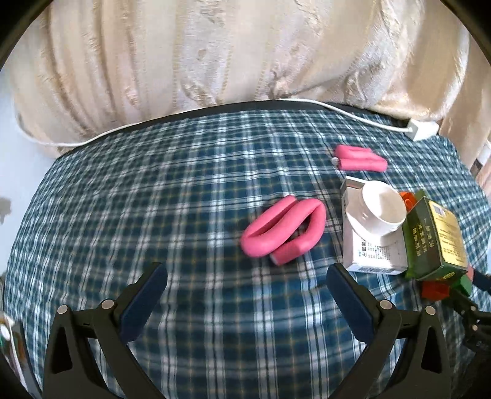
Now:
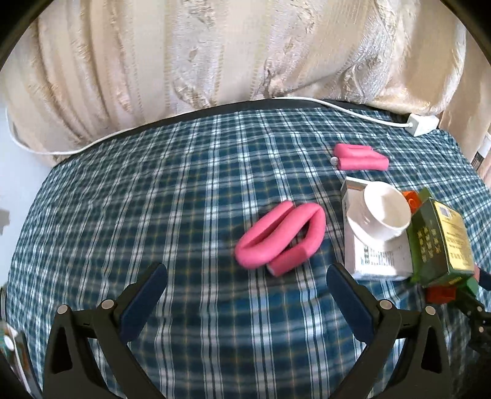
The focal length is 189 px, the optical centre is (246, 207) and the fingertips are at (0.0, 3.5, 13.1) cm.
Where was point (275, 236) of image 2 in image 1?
[278, 228]
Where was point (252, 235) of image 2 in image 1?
[256, 227]
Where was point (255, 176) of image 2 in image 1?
[260, 172]
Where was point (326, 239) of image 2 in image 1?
[326, 233]
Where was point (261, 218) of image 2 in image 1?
[265, 212]
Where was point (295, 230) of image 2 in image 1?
[297, 223]
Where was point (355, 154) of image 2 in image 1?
[356, 156]
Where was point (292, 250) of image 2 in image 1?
[294, 242]
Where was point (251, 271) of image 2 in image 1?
[254, 260]
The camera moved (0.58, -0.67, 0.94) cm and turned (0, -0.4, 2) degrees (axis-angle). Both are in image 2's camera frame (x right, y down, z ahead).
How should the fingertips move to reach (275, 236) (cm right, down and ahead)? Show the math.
Match in image 1: (278, 228)
Lens distortion: small
With the camera's turn undone = (278, 228) rotated by (0, 0.4, -2) degrees = (280, 227)
Shift in y = 227 - 236 = -9 px, too small to triangulate
Depth by eye ≈ 14.0 cm
Right of the camera = (x - centre x) * depth / focal length = (275 - 246) * 14.0 / 189 = 2.1 cm
Down from the camera = (y - centre y) * depth / focal length = (236 - 207) * 14.0 / 189 = 2.1 cm
From the fingertips = (right, down, depth) - fingertips = (2.1, 2.1, 14.0) - (0.0, 3.5, 13.1) = (2.1, -1.4, 0.9) cm
Between the fingers? maybe
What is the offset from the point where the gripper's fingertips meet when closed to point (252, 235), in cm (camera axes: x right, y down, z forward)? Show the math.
Match in image 1: (256, 227)
Lens distortion: small
With the camera's turn undone = (256, 227) rotated by (0, 0.4, -2) degrees = (258, 227)
Shift in y = 227 - 235 = -8 px, too small to triangulate
Depth by eye ≈ 14.6 cm
Right of the camera = (x - centre x) * depth / focal length = (252 - 246) * 14.6 / 189 = 0.5 cm
Down from the camera = (y - centre y) * depth / focal length = (235 - 207) * 14.6 / 189 = 2.2 cm
From the fingertips = (right, down, depth) - fingertips = (0.5, 2.2, 14.6) - (0.0, 3.5, 13.1) = (0.5, -1.3, 1.5) cm
Between the fingers? no
